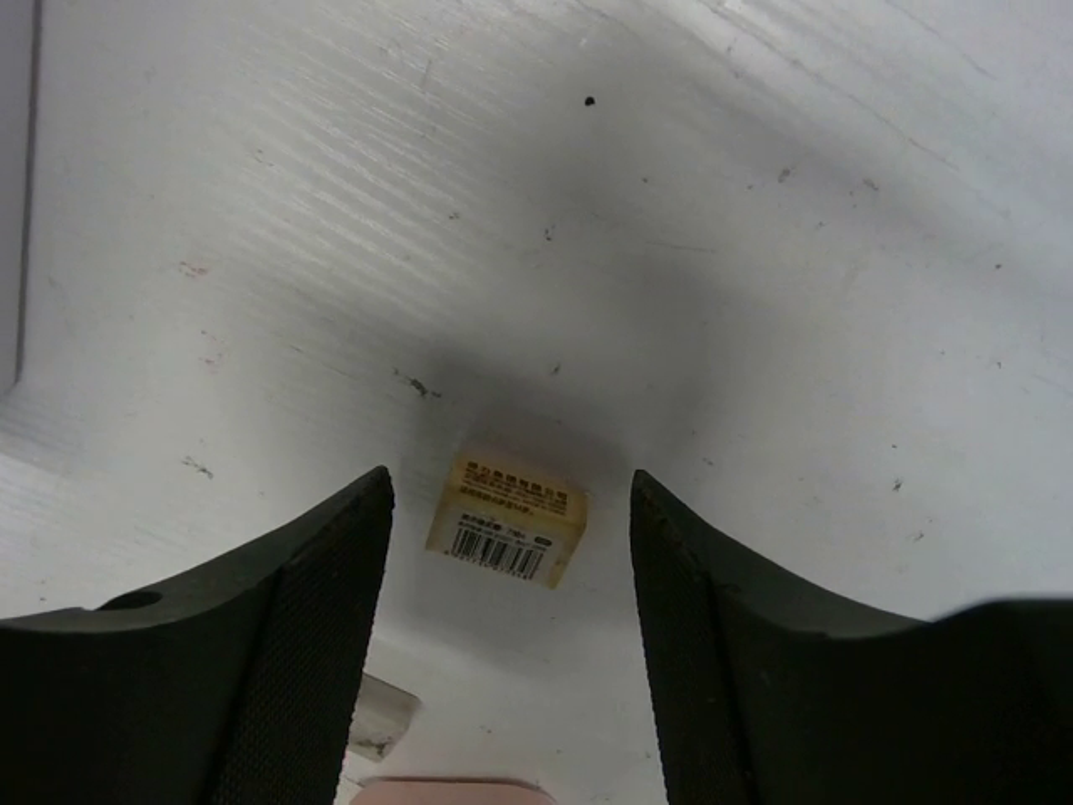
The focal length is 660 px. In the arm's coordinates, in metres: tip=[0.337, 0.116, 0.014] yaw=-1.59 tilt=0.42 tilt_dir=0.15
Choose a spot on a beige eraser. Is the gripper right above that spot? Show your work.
Beige eraser: pixel (508, 519)
Spot straight below the gripper: (509, 485)
Error right in the image ~ 0.001 m
Error up in the image ~ -0.003 m
Image right, in the arm's axes = (cos(yaw), sin(yaw)) = (cos(-1.59), sin(-1.59)) = (-0.019, -1.000)
Image up, in the arm's axes = (-sin(yaw), cos(yaw)) = (1.000, -0.019)
Move = error right * image right + error up * image up = 0.001 * (-0.019, -1.000) + (-0.003) * (1.000, -0.019) = (-0.003, -0.001) m
Target = tip + move = (0.337, 0.116) + (-0.003, -0.001) = (0.334, 0.115) m
Length of the move = sqrt((-0.003)**2 + (-0.001)**2) = 0.003 m
Lined up (within 0.02 m)? 0.003 < 0.02, so yes
